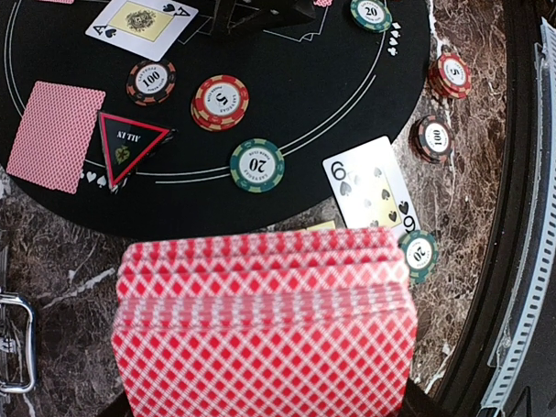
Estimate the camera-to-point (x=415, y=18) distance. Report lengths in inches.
10.1 in.
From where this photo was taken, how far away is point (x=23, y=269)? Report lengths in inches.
8.2 in.
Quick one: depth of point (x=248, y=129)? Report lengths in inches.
9.2 in.
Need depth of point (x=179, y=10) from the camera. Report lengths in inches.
9.0 in.
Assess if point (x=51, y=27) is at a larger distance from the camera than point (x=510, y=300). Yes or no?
No.
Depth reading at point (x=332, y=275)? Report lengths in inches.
2.5 in.
